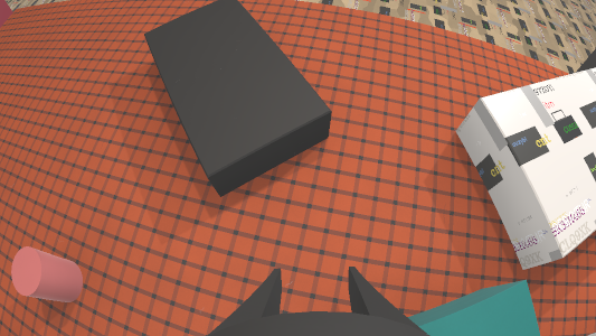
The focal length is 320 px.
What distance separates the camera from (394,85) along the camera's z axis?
8.17 inches

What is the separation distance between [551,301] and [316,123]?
18.4 cm

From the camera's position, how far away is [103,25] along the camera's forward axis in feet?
0.81

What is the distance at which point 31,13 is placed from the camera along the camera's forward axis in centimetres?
27.9

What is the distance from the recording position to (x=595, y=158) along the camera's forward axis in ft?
0.46

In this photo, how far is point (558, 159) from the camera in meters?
0.14

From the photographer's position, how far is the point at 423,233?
16.5cm

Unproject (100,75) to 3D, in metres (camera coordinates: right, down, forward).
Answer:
(-0.161, -0.074, 0.219)

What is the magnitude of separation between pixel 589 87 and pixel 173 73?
0.30 m

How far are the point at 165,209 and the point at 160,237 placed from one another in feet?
0.06

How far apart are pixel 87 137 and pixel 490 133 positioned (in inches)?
10.36

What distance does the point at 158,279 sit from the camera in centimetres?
15.6

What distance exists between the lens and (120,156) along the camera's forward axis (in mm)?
188

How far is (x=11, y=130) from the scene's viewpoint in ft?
0.66

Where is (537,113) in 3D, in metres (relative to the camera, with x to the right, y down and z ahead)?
(0.144, -0.032, 0.153)

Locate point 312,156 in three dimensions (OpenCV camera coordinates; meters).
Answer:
(0.008, -0.007, 0.186)
